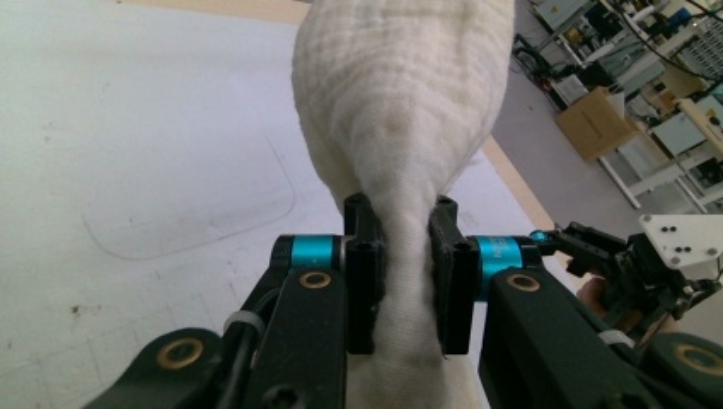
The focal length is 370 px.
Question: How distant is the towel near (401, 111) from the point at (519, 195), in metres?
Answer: 0.492 m

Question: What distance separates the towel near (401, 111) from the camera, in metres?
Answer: 0.097 m

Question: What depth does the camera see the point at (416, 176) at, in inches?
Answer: 3.7 in

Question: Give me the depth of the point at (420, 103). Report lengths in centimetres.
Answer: 9.8 cm

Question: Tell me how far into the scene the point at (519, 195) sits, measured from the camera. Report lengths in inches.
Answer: 21.1 in

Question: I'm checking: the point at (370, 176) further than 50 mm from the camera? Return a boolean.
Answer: True

